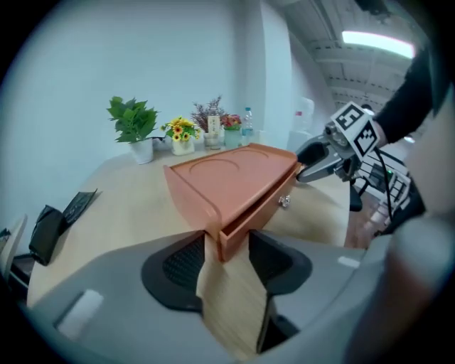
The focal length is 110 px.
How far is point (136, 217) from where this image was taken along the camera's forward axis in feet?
0.53

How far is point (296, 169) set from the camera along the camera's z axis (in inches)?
8.17

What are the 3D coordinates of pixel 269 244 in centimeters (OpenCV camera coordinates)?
(3.0, 4.5, 6.6)

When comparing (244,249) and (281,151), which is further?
(281,151)

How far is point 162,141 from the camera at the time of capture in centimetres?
56.9

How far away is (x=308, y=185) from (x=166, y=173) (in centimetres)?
33.5

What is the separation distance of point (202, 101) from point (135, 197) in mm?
894

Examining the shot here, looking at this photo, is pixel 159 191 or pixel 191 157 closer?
pixel 159 191

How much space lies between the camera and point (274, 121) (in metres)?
0.99

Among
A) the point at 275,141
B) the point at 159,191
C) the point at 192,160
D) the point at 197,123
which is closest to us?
the point at 192,160

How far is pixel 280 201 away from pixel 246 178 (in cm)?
9.5

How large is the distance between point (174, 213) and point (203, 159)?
0.379 feet

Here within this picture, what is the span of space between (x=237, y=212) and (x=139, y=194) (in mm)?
253

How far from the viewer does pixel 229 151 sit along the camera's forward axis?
0.25m

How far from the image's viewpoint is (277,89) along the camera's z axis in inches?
32.22

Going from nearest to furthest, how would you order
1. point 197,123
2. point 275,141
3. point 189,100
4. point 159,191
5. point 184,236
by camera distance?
1. point 184,236
2. point 159,191
3. point 197,123
4. point 189,100
5. point 275,141

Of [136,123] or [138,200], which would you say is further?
[136,123]

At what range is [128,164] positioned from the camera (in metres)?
0.39

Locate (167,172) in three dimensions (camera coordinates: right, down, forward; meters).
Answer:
(-0.088, -0.013, 0.149)

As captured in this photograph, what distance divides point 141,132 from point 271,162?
1.617 ft

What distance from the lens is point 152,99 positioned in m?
0.56

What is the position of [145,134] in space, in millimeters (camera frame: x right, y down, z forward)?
(-339, -196, 362)

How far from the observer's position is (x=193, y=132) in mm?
462
